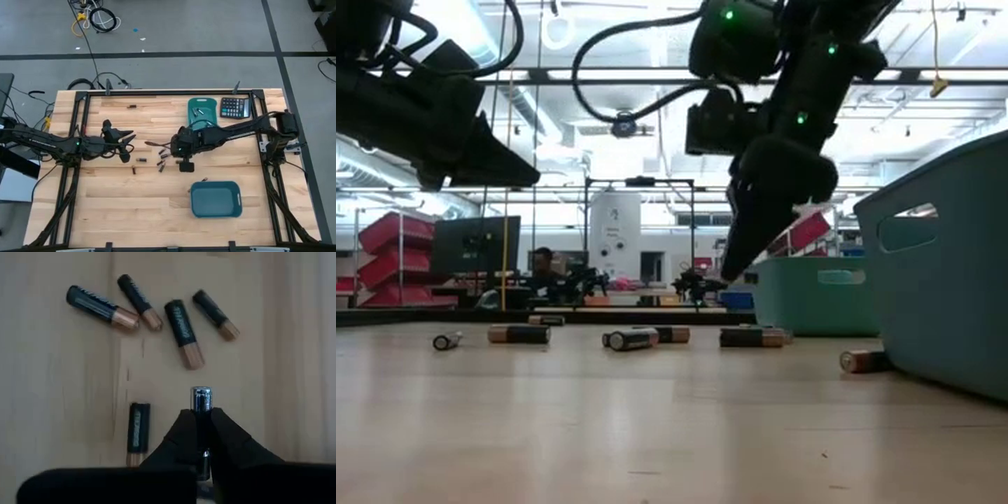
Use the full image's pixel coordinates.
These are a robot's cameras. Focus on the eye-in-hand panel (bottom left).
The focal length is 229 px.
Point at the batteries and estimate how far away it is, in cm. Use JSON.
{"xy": [183, 332], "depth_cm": 15.4}
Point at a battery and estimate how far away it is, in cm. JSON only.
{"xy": [201, 400], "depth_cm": 9.9}
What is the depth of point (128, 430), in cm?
14.8
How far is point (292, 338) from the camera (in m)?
0.18
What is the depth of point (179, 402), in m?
0.16
